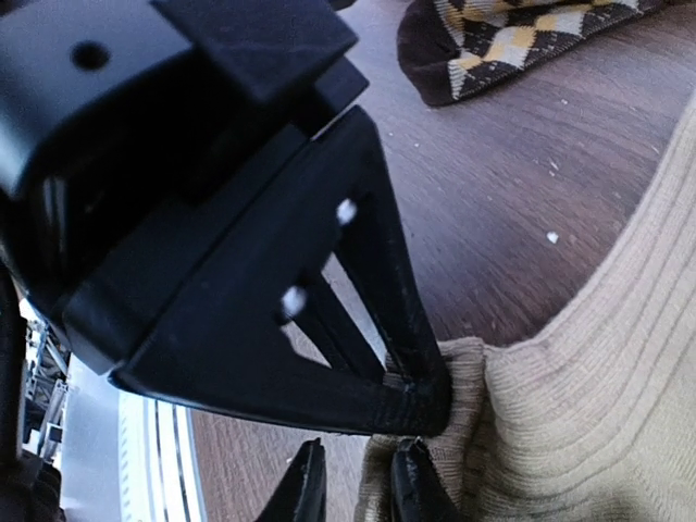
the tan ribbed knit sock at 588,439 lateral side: right
